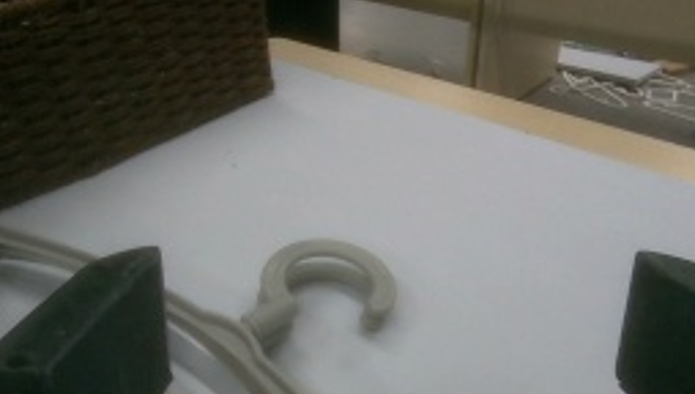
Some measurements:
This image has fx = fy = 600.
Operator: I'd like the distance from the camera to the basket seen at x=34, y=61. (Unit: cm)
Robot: 37.2 cm.
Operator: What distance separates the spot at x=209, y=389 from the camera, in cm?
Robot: 25.6 cm.
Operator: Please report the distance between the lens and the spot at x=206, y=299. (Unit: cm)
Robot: 30.7 cm.
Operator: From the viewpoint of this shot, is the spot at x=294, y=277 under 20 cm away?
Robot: No.
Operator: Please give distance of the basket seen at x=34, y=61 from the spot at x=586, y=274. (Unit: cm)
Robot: 35.1 cm.
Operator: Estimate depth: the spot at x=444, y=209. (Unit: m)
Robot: 0.373 m.
